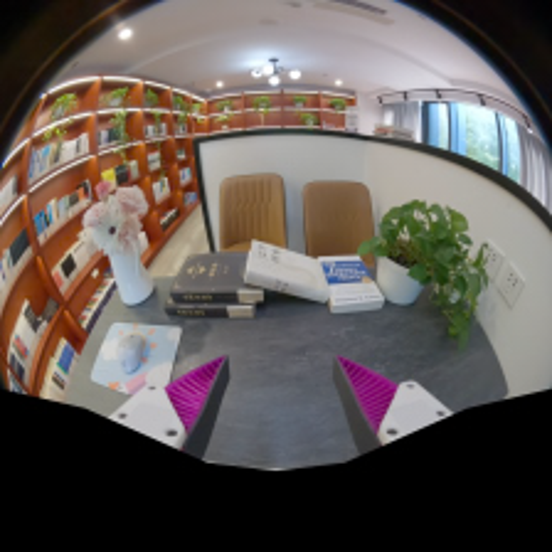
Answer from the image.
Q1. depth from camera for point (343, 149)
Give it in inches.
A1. 46.9in.

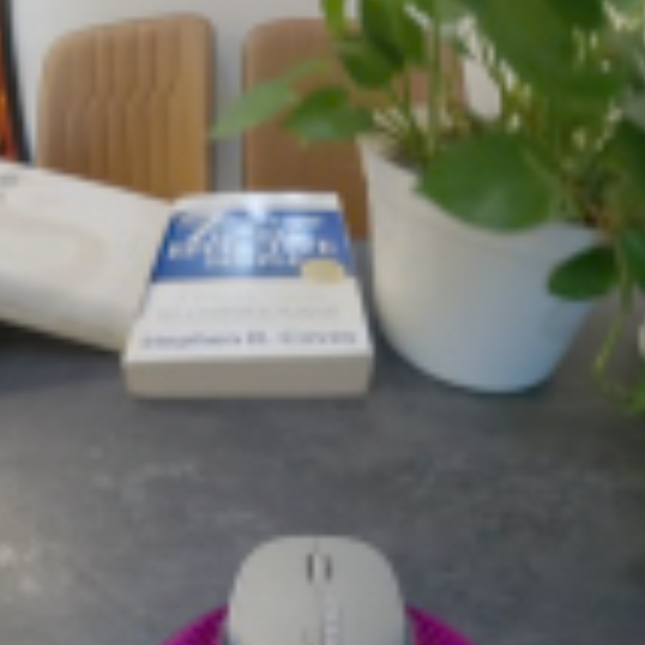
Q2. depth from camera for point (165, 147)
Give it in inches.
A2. 44.0in.

